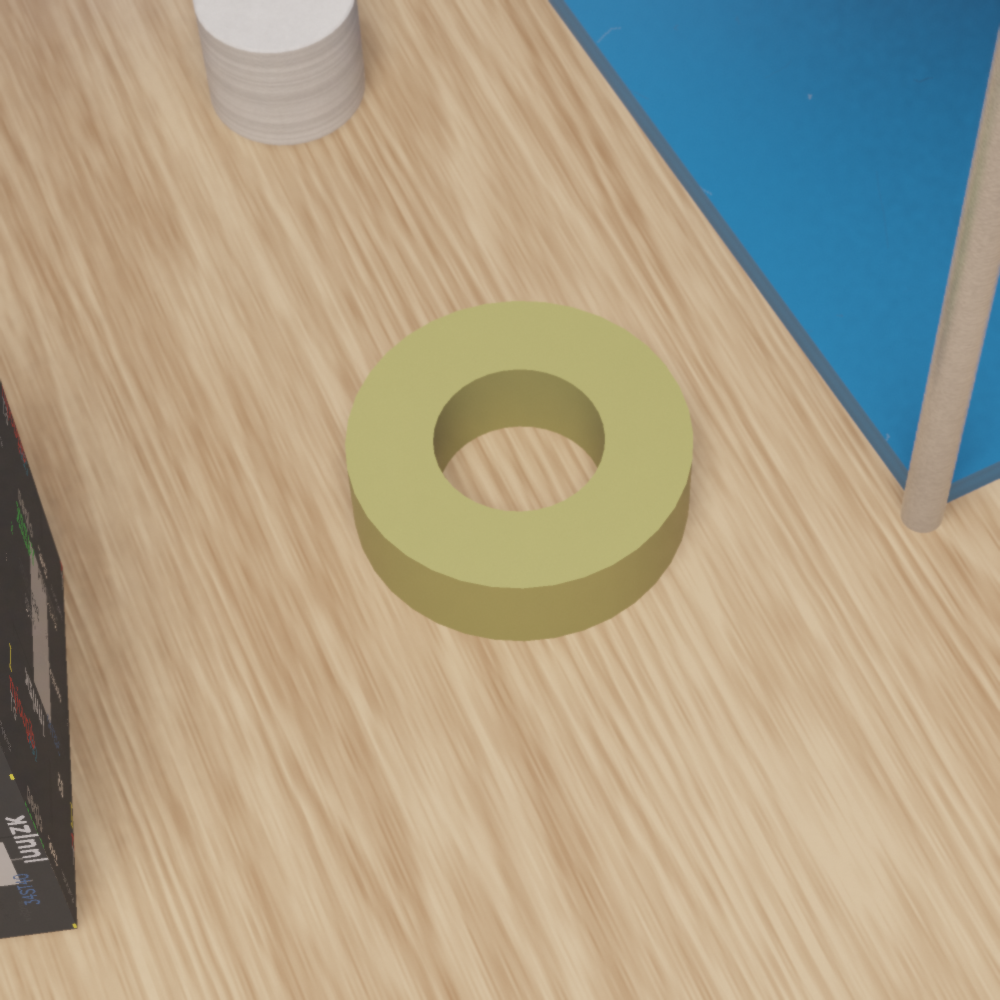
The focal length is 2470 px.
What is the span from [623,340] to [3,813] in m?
0.15

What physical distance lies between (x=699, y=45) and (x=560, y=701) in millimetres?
158

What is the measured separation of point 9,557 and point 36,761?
0.03m

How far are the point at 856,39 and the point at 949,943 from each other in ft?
0.67

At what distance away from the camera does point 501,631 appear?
17.91 inches

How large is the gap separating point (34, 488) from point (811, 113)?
18.4 cm

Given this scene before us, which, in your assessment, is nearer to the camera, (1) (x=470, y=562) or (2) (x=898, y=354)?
(1) (x=470, y=562)

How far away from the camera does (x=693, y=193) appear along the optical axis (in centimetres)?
51.2

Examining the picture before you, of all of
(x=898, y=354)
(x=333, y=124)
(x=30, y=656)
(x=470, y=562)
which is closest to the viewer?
(x=30, y=656)

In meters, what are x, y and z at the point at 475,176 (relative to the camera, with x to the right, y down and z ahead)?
(-0.005, -0.068, 0.519)

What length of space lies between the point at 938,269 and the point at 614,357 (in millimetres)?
73

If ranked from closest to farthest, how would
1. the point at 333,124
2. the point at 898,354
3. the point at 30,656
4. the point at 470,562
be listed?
the point at 30,656 < the point at 470,562 < the point at 898,354 < the point at 333,124

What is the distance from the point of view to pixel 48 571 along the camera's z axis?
44.7 cm

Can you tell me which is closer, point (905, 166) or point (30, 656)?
point (30, 656)

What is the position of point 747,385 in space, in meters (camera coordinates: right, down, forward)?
(0.049, -0.023, 0.488)

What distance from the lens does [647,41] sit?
529 millimetres

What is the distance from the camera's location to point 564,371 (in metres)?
0.47

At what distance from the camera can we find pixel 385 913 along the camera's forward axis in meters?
0.43

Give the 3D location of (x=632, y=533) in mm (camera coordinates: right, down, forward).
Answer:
(24, 6, 447)

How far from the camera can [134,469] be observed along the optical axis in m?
0.48

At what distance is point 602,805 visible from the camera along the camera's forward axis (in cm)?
43.9

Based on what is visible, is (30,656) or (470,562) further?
(470,562)

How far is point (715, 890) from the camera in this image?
0.43m
